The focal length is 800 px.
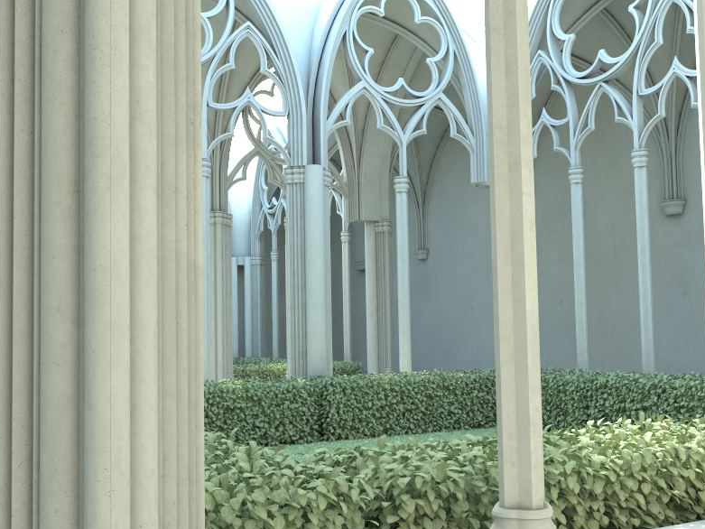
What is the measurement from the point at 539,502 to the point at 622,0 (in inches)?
552

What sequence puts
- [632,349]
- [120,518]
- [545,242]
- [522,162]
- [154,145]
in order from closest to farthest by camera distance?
[120,518] → [154,145] → [522,162] → [632,349] → [545,242]

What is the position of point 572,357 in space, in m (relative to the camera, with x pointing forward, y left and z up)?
(18.38, -5.07, -2.15)

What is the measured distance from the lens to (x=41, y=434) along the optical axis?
7.24 ft

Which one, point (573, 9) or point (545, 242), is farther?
point (545, 242)

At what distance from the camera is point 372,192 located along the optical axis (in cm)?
1781

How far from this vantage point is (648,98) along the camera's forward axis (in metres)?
16.1

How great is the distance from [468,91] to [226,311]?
253 inches

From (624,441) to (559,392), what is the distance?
7.34 metres

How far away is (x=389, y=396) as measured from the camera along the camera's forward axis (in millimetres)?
11387

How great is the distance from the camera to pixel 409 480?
134 inches

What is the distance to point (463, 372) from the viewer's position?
1213 cm

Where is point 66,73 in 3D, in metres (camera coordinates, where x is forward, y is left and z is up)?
(2.28, 0.81, 0.54)

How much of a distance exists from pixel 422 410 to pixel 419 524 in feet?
27.0

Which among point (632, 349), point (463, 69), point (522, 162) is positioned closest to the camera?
point (522, 162)

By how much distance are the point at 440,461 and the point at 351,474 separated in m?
0.41

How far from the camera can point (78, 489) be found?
2192 mm

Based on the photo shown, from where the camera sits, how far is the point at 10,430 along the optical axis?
2248 millimetres

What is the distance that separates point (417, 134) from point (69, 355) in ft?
37.3

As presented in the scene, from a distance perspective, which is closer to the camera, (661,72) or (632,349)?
(661,72)

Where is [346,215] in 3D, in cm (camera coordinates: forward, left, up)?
(1781, 14, 109)

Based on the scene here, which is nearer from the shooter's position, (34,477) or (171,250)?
(34,477)

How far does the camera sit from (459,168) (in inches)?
889
